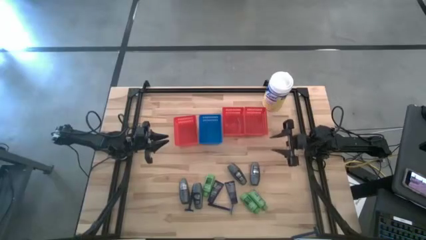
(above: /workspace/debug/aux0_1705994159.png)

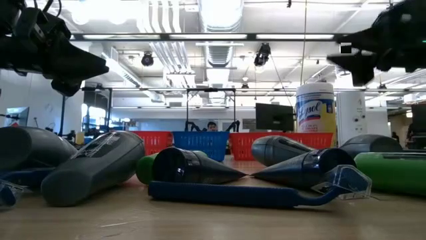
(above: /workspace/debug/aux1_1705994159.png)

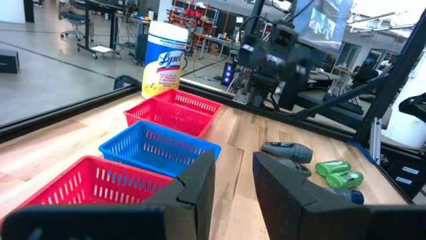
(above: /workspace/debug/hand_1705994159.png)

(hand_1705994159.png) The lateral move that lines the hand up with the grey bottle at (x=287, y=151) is 16.0 cm to the right.
